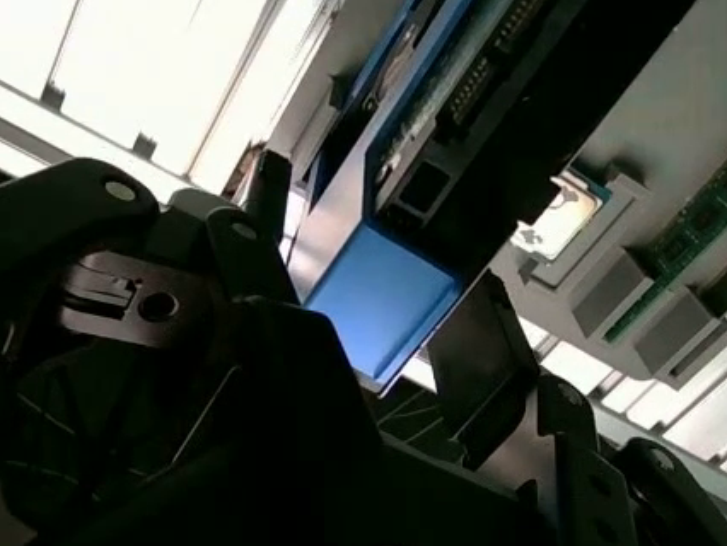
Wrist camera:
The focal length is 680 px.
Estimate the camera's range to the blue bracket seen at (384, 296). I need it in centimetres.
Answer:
12.0cm.
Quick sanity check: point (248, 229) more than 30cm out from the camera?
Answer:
no
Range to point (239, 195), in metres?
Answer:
About 0.280m from the camera.
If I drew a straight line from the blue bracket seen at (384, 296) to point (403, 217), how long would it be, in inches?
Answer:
Just about 0.6in.
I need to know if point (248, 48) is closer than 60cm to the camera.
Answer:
yes
